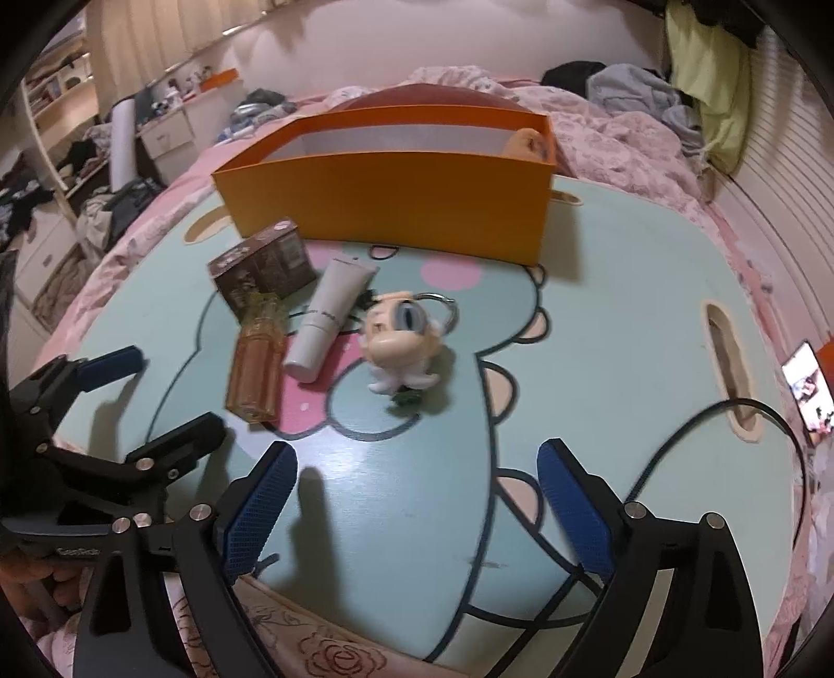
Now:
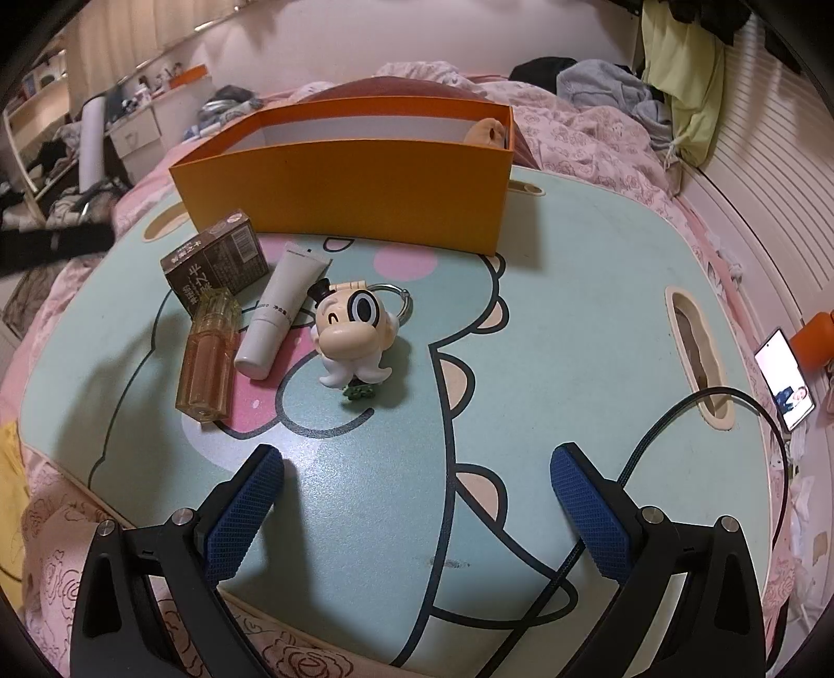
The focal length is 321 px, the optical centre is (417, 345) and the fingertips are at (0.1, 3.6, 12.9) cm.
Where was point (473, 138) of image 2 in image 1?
[513, 149]
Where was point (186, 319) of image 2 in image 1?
[233, 322]
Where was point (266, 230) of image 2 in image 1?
[311, 237]
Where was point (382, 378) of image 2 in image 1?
[428, 384]
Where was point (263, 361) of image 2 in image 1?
[312, 365]
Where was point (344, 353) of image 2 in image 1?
[391, 361]
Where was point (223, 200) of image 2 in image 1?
[266, 206]
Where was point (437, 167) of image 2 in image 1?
[481, 179]
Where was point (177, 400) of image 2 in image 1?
[226, 401]
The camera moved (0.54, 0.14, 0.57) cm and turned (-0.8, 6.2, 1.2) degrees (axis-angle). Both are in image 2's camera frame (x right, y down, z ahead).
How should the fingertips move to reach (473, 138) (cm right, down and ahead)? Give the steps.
In image 1: (513, 149)
Lens distortion: too large to triangulate
Depth ≈ 19.1 cm
Right of the camera ≈ 4.0 cm
Down from the camera ≈ -14.7 cm
From the fingertips = (right, down, depth) − fingertips = (4.0, -14.7, 19.1) − (0.1, 3.6, 12.9) = (3.9, -18.3, 6.2) cm
Between the fingers? no
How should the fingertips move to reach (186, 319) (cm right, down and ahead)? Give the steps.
In image 1: (233, 322)
Lens distortion: too large to triangulate
Depth ≈ 15.3 cm
Right of the camera ≈ -13.6 cm
Down from the camera ≈ -1.6 cm
From the fingertips = (right, down, depth) − fingertips = (-13.6, -1.6, 15.3) − (0.1, 3.6, 12.9) = (-13.7, -5.2, 2.4) cm
Between the fingers? no
